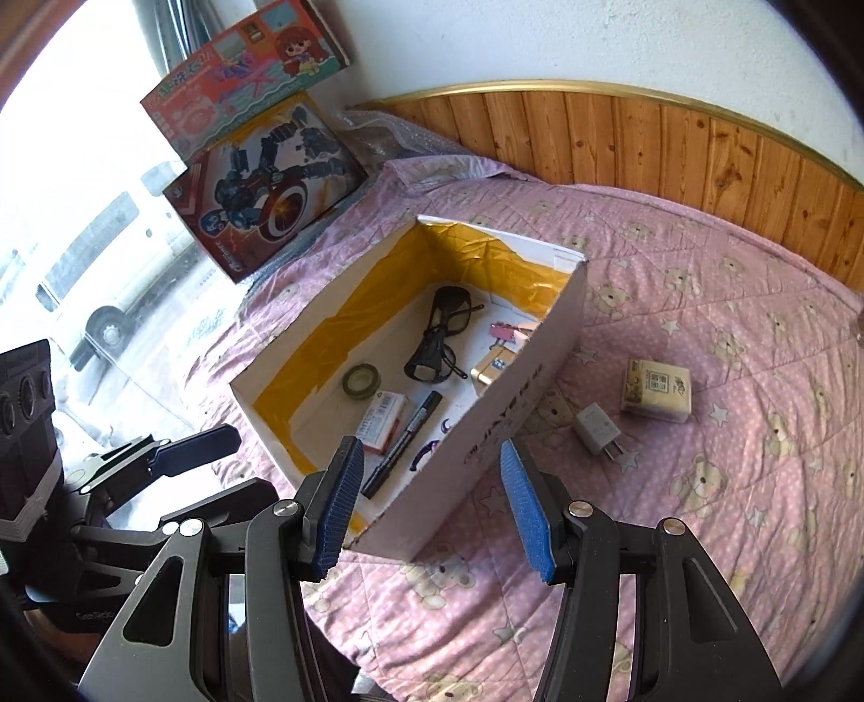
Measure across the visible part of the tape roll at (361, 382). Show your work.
Real size ~ 4.8 cm
Edge pixels: (348, 395), (375, 367)
Size in pixels = sqrt((375 - 348)**2 + (395 - 367)**2) = 39 px
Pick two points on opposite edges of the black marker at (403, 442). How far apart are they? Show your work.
Real size ~ 13.4 cm
Edge pixels: (364, 496), (439, 393)
Size in pixels = sqrt((439 - 364)**2 + (496 - 393)**2) = 127 px
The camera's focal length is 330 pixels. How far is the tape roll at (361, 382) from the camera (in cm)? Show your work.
Distance from the camera = focal length * real size / size in pixels = 330 * 4.8 / 39 = 40.6 cm
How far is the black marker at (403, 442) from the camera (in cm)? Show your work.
Distance from the camera = focal length * real size / size in pixels = 330 * 13.4 / 127 = 34.8 cm
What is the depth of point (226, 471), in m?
0.378
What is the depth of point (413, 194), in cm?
68.6
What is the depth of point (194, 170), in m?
0.542
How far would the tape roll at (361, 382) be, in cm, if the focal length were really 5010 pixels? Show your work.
Distance from the camera = focal length * real size / size in pixels = 5010 * 4.8 / 39 = 616.6 cm
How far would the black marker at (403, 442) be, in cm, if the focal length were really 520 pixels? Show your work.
Distance from the camera = focal length * real size / size in pixels = 520 * 13.4 / 127 = 54.9 cm
